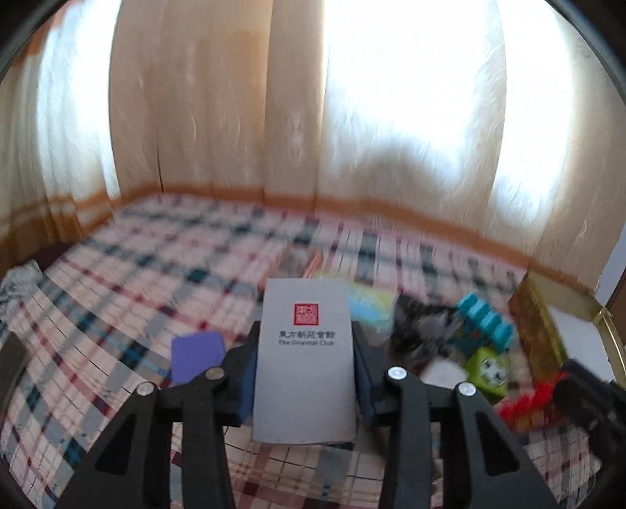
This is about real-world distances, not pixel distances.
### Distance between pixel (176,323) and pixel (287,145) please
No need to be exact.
~271 mm

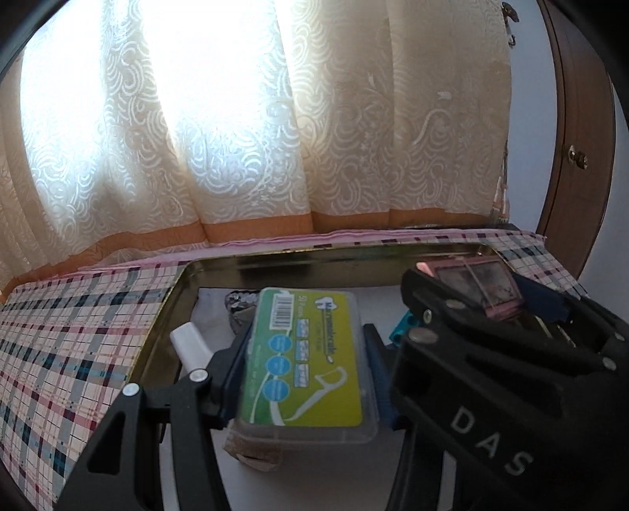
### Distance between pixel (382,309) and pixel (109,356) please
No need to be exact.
~264 mm

